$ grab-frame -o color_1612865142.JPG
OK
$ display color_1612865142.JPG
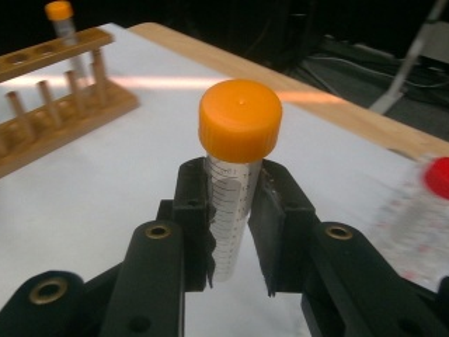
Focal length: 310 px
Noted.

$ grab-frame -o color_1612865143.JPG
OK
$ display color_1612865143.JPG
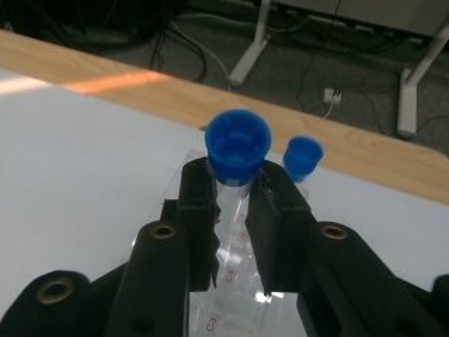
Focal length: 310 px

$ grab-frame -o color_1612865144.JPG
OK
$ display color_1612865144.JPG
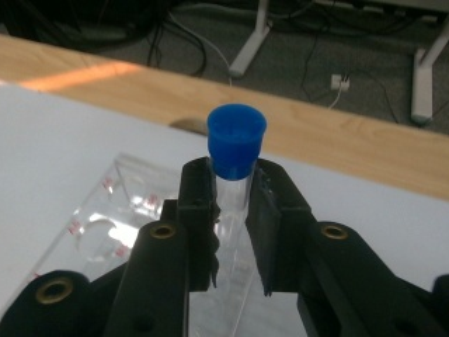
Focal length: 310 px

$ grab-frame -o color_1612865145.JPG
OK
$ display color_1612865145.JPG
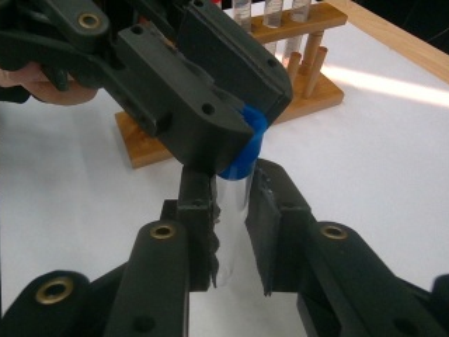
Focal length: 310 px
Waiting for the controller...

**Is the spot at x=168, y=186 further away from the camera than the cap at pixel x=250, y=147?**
yes

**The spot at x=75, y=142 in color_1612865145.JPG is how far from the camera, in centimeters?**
Close to 29.6 centimeters.

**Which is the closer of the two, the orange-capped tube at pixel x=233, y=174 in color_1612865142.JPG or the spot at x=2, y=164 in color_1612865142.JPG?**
Pretty sure it's the orange-capped tube at pixel x=233, y=174 in color_1612865142.JPG.

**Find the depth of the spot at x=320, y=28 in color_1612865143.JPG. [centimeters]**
It's 184.9 centimeters away.

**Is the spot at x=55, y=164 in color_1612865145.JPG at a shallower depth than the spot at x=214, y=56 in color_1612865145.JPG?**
no

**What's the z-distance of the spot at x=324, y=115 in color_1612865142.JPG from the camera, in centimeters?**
The spot at x=324, y=115 in color_1612865142.JPG sits about 44.0 centimeters away.

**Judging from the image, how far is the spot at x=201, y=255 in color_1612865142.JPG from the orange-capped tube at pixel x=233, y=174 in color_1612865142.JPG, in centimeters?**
Somewhere around 2.2 centimeters.

